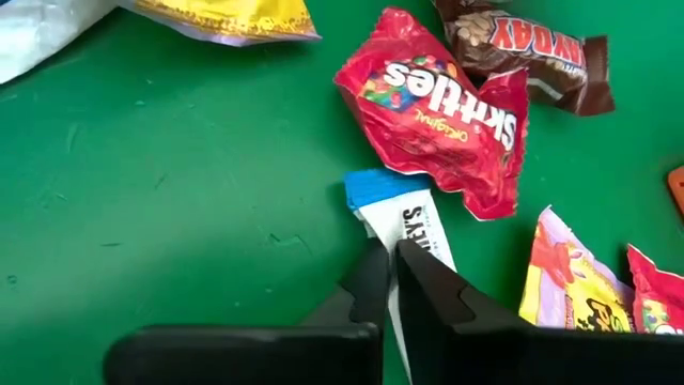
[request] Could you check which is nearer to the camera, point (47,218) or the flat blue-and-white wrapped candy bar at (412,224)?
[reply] Point (47,218) is nearer the lens.
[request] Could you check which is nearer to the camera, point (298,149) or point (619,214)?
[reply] Point (298,149) is nearer the lens.
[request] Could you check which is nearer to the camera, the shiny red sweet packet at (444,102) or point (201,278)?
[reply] Point (201,278) is nearer the lens.
